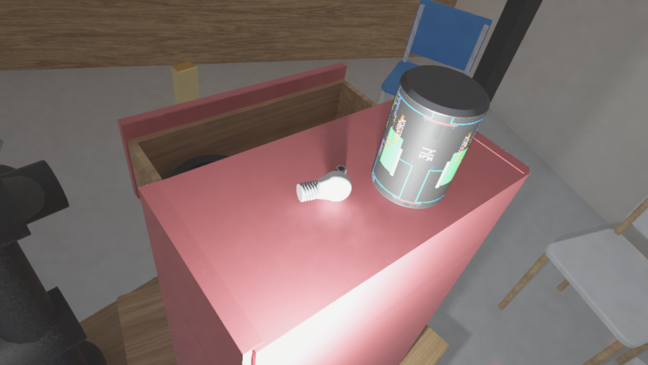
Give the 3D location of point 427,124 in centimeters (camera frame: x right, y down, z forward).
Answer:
(7.9, -4.4, 31.7)

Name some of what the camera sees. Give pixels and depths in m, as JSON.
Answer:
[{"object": "can", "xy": [427, 135], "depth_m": 0.323}, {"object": "bulb", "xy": [325, 187], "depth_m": 0.355}]

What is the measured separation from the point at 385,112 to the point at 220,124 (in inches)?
7.88

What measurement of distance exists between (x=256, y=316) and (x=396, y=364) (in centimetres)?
58.6

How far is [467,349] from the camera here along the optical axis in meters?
1.785

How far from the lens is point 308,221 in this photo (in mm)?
352

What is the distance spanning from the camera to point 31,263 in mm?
1757

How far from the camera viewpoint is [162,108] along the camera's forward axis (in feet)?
1.506

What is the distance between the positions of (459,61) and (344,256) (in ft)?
7.983

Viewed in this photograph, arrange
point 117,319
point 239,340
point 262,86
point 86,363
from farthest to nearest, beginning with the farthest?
point 117,319, point 86,363, point 262,86, point 239,340

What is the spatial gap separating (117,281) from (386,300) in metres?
1.678

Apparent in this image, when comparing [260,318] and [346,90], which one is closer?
[260,318]

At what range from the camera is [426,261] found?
40.3cm

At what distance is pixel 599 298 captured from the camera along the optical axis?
1.511m

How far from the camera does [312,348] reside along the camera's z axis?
1.129 feet

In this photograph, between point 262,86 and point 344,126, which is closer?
point 344,126

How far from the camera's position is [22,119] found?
237.8 cm

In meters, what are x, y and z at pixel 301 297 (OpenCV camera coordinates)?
(-0.016, 0.083, 0.300)
